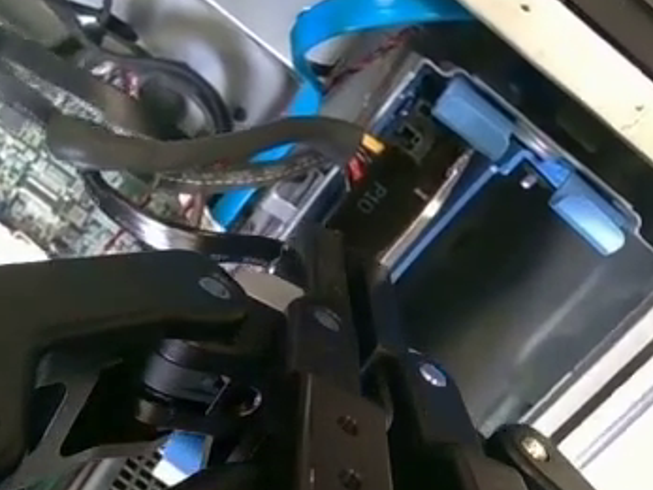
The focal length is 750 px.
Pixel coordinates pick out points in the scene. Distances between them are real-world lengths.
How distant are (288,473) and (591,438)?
0.298 meters

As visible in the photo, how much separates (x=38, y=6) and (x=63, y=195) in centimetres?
7.3

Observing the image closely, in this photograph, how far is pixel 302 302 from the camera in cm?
12.5

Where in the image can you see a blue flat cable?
(349, 25)

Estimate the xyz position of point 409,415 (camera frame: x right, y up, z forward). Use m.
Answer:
(0.013, -0.026, 0.113)

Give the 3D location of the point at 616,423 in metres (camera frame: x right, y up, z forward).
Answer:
(0.133, -0.082, 0.339)

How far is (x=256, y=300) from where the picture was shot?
0.123 m

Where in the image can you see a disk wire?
(369, 198)

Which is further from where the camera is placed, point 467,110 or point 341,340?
point 467,110

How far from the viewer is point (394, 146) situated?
0.522ft

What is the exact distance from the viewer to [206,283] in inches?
4.48

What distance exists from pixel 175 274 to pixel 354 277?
2.00 inches

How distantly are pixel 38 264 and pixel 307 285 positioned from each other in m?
0.051

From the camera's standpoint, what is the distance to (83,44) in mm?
291

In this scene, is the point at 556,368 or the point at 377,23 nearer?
the point at 377,23

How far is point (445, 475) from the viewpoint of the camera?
0.319 ft

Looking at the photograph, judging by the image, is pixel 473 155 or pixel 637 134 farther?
pixel 473 155

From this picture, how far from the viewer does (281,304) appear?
4.97 inches

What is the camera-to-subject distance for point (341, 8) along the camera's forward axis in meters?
0.145
